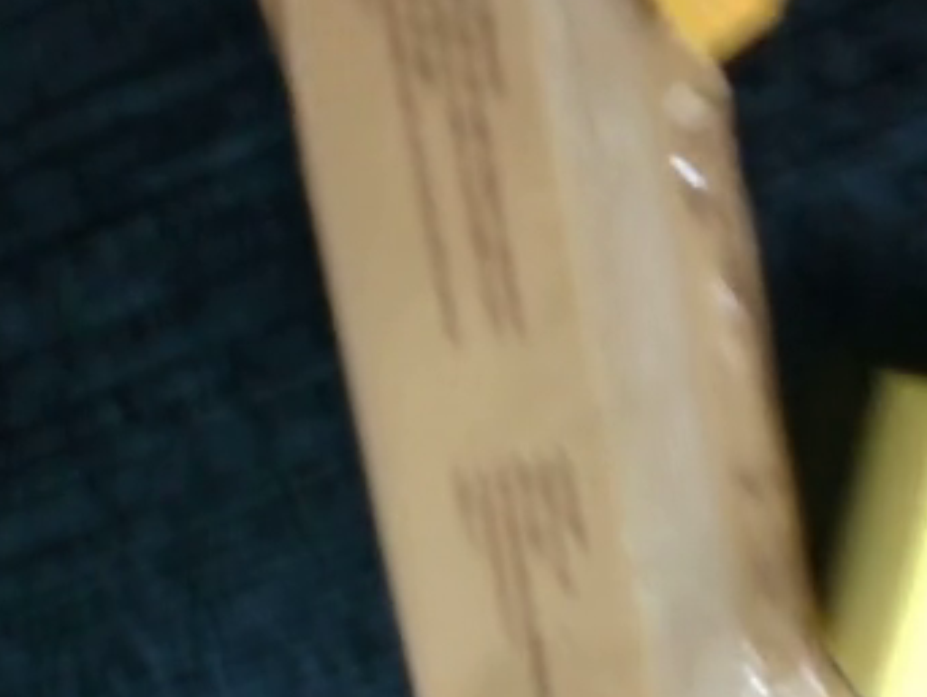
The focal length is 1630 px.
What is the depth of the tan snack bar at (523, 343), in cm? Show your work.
Actual size ≈ 5.2 cm
Endpoints: (347, 377), (762, 297)
Apparent size = √((762 − 347)² + (377 − 297)²) = 423 px
Distance from the camera = focal length × actual size ÷ apparent size = 1630 × 5.2 ÷ 423 = 20.0 cm
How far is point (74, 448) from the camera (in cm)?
22.4
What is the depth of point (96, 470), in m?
0.23
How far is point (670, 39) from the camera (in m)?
0.19
